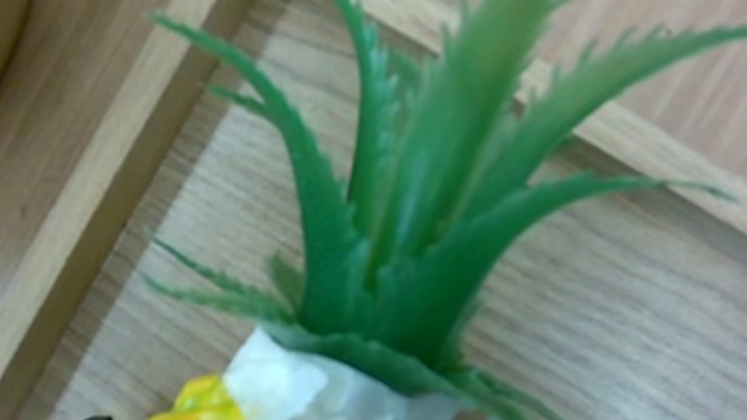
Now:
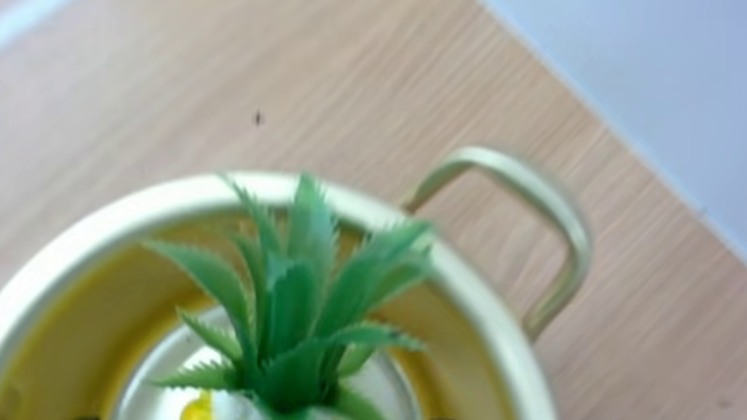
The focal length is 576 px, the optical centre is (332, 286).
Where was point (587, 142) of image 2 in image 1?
out of view
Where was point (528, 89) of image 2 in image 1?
out of view
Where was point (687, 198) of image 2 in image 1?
out of view
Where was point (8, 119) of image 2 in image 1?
out of view
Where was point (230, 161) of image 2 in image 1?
out of view
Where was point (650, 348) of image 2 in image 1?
out of view
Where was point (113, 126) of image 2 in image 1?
out of view
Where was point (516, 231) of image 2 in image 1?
out of view
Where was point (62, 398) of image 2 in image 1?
out of view
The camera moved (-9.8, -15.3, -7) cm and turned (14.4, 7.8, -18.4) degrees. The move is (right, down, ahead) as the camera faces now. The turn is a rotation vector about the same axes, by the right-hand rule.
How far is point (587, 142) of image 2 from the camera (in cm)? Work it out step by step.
Match in image 1: out of view, so can't triangulate
Estimated depth ~ 24.6 cm
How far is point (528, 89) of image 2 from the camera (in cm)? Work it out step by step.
Match in image 1: out of view, so can't triangulate
Estimated depth ~ 25.1 cm
